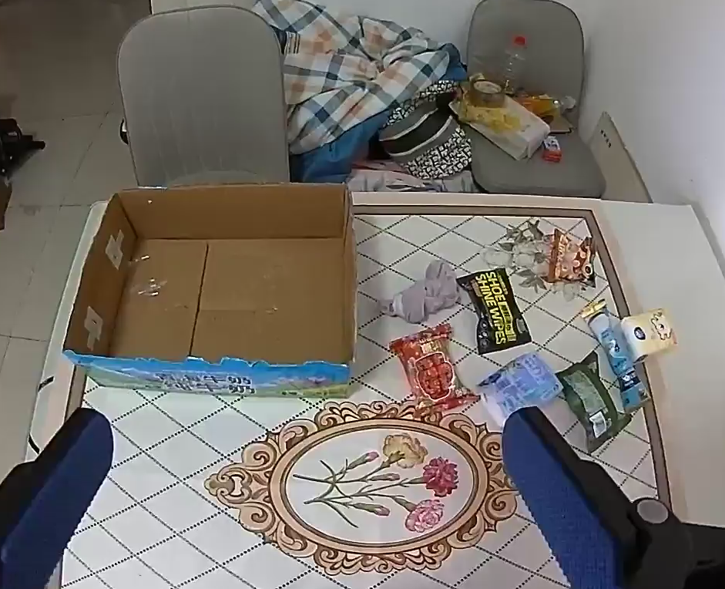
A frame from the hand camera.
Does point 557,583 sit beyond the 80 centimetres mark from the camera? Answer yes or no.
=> No
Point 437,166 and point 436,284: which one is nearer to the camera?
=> point 436,284
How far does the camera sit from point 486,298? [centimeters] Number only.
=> 62.3
